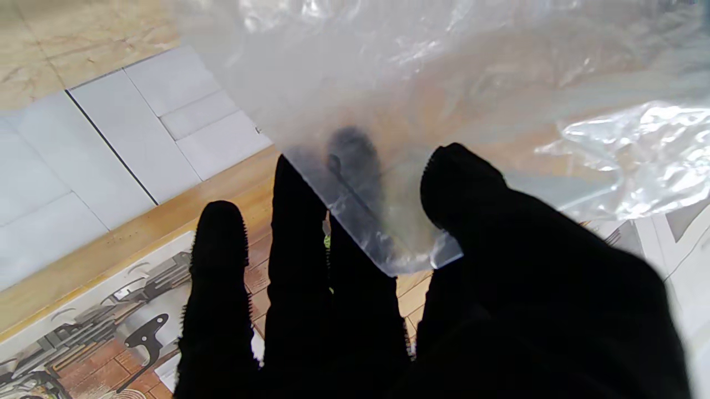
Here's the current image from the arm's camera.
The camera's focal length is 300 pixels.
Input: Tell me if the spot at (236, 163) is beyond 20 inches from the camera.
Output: no
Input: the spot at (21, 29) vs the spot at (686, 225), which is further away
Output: the spot at (686, 225)
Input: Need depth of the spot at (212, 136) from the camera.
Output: 13.2 inches
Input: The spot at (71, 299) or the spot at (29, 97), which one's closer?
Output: the spot at (29, 97)
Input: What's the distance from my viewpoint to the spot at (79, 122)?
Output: 11.1 inches
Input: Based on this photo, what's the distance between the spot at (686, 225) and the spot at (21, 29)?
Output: 37.7 inches
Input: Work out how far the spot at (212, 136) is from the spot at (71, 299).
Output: 8.5 inches
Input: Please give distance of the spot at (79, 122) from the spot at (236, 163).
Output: 5.7 inches
